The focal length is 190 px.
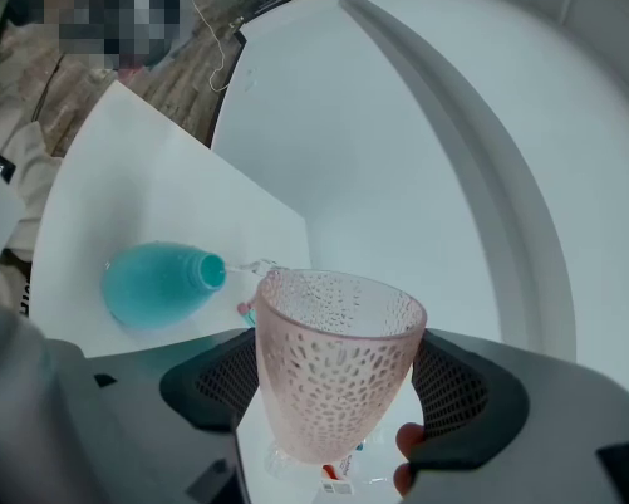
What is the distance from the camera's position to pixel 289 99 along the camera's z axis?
0.964 meters

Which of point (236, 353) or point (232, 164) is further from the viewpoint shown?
point (232, 164)

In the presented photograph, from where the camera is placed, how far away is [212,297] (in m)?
0.275

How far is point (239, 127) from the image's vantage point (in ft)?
3.604

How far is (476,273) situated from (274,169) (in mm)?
946

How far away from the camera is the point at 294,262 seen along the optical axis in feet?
1.789

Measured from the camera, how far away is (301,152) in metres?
0.828

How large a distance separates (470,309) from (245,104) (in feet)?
5.791

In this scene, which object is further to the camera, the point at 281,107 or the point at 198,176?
the point at 281,107

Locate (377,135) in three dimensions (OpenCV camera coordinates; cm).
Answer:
(26.1, -50.1, 69.2)

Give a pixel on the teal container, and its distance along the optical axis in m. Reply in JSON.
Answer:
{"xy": [162, 283], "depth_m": 0.115}

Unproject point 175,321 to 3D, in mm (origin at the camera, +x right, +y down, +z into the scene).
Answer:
(-118, 59, 140)

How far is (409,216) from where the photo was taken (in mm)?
589

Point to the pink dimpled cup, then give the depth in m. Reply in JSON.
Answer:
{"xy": [338, 357], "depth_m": 0.057}

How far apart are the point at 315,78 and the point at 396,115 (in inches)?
25.87

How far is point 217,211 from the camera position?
31.4 cm

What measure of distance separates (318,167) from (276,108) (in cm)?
61.5

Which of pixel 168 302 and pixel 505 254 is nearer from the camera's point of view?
pixel 168 302

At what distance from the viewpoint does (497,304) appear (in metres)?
0.425
